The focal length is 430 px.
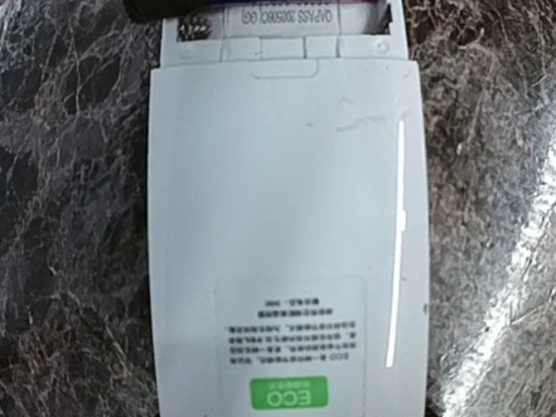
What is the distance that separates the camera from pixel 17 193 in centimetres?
10.8

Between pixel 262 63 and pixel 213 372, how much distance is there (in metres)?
0.060

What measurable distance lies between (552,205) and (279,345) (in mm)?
72

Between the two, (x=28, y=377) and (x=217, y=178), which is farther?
(x=28, y=377)

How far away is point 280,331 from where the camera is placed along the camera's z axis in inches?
3.08

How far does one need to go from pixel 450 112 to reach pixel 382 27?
26 mm

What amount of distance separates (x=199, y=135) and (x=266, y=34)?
25mm

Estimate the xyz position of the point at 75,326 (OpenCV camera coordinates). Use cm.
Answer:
(-5.5, 3.2, 10.6)

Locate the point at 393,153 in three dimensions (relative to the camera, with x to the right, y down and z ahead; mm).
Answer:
(22, -10, 79)

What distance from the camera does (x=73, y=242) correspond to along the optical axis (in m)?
0.106

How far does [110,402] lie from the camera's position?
10.5cm

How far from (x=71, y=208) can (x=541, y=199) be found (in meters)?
0.119

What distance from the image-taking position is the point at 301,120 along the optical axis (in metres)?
0.080

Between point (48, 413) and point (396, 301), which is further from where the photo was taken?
point (48, 413)

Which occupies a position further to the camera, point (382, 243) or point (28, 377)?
point (28, 377)

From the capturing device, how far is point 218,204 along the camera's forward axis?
80 millimetres

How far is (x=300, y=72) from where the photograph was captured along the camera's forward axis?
8.0 cm

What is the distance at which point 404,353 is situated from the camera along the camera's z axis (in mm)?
78

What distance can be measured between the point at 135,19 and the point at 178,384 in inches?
2.72

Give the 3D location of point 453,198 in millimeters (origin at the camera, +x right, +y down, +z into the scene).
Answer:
(40, -2, 94)

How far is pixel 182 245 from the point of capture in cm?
8.0
